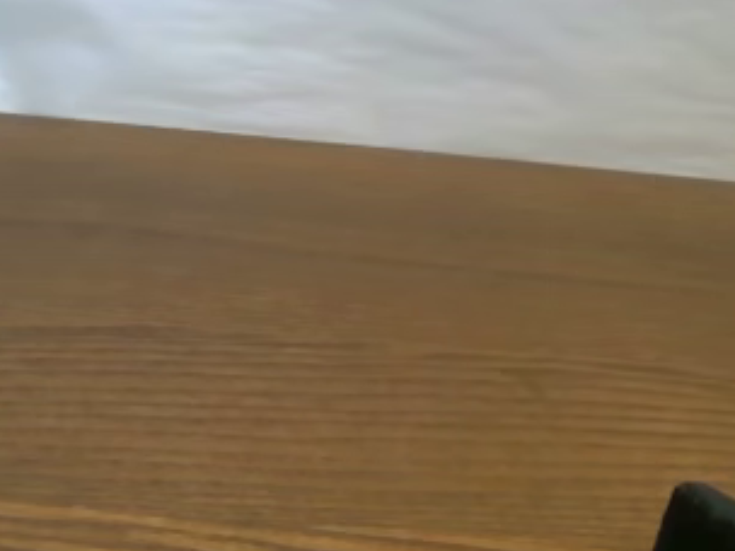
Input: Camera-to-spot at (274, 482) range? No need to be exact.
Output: 33 cm.
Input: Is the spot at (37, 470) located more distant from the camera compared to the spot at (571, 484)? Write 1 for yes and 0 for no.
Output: 0
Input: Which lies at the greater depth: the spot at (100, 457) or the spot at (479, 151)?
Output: The spot at (479, 151).
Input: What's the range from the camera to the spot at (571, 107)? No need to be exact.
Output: 65 cm.
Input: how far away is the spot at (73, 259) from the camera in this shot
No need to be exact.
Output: 44 cm.
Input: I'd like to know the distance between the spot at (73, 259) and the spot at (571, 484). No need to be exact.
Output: 29 cm.
